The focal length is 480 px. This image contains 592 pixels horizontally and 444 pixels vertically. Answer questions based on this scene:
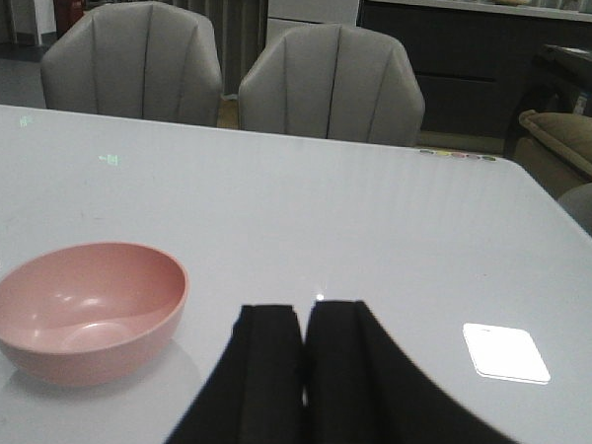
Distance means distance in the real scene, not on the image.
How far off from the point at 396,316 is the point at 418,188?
0.33 m

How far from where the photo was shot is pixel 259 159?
0.79 m

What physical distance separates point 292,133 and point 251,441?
1.28m

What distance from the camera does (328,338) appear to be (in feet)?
0.33

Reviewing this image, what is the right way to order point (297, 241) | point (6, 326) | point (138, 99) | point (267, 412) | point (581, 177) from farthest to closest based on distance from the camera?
point (138, 99) → point (581, 177) → point (297, 241) → point (6, 326) → point (267, 412)

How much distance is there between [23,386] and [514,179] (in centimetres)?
74.6

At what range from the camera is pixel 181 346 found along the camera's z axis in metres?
0.39

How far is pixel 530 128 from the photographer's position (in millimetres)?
1551

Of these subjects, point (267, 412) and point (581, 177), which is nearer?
point (267, 412)

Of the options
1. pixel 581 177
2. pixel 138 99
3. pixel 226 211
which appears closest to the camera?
pixel 226 211

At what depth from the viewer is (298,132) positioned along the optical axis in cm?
133.0

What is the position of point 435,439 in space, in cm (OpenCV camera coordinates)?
(1.9, 3.0, 6.9)

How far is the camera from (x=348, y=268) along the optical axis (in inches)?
20.29

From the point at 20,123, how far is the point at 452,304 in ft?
2.50

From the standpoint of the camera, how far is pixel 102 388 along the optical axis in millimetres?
345

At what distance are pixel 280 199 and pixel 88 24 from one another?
982 millimetres

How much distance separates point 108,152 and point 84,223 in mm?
234

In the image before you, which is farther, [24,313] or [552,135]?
[552,135]

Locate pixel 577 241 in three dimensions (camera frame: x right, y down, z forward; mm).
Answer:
(357, 24, 625)

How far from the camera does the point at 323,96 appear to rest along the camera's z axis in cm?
131.6

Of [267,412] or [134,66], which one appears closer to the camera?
[267,412]

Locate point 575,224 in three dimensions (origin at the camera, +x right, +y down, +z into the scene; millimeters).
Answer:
(382, 3, 673)

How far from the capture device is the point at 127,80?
1362 mm
